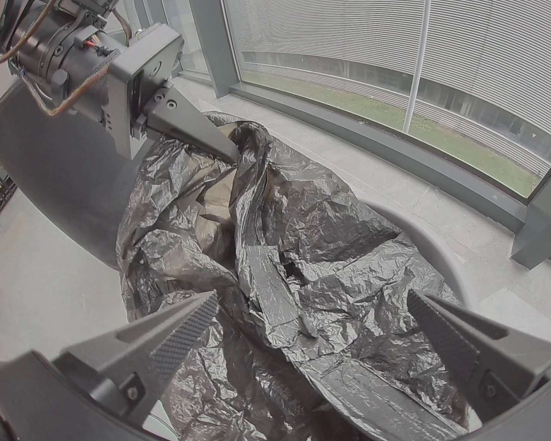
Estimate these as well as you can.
Which is nearer to us in this shot, point (212,141) or point (319,33)?
Point (212,141) is nearer.
What's the range from the camera to point (198,149)?
The depth is 13.7 cm.
What distance separates point (362,120) from the camera?
Somewhere near 54.5 cm.
what is distance of point (287,121) to the camera
The depth is 70.3 cm.
What depth would a depth sensor at the camera report for point (239,89)?
About 92.6 cm from the camera.
Between point (287,121) and point (362,120), what's the distance?
Around 28.8 cm, point to point.
camera to point (214,164) distance pls
14.6 cm from the camera.
